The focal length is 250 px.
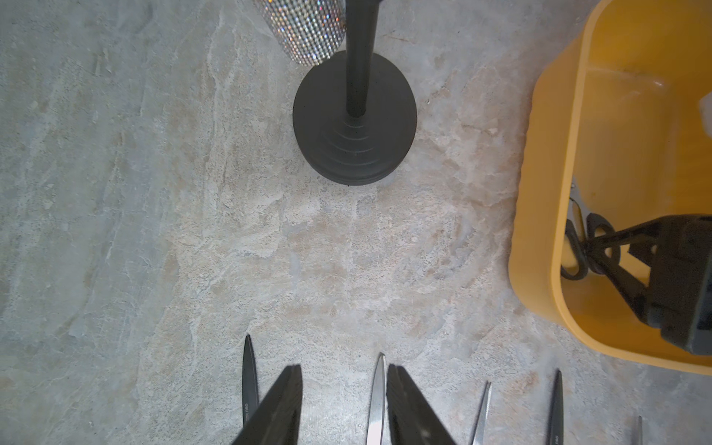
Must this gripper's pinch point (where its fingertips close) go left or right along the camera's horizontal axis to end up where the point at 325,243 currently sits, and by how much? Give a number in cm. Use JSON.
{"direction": "left", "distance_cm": 2.2}

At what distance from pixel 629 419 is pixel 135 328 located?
0.440 metres

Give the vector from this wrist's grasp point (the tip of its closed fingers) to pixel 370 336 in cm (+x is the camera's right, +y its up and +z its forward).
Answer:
(1.8, -3.9, 12.4)

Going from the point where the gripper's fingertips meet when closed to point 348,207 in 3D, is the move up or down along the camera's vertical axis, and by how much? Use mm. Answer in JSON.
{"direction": "up", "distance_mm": 68}

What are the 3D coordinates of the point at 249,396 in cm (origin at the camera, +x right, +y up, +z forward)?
(-8.5, -13.4, 21.1)

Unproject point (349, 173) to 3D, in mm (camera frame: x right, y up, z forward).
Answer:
(-1, 43, 212)

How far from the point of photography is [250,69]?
0.744 ft

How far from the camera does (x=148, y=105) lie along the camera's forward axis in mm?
224

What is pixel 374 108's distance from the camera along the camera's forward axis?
0.208m

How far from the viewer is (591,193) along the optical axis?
0.727 feet

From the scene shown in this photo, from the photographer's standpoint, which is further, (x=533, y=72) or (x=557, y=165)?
(x=533, y=72)

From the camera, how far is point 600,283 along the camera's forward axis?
0.731ft

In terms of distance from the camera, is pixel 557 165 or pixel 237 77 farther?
pixel 237 77

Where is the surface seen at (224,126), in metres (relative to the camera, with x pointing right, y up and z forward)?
(-0.113, 0.086, 0.224)

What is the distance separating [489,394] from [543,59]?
287 millimetres

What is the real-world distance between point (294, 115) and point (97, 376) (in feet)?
0.888

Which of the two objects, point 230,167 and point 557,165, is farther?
point 230,167

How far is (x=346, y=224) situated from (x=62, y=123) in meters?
0.268

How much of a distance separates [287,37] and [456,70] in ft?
0.578

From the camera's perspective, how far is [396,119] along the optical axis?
209mm

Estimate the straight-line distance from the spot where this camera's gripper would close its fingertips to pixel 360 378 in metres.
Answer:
0.143

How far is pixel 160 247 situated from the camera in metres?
0.220

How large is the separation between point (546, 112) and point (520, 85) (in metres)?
0.050

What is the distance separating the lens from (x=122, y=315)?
0.710 ft

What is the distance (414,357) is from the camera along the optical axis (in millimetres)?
219
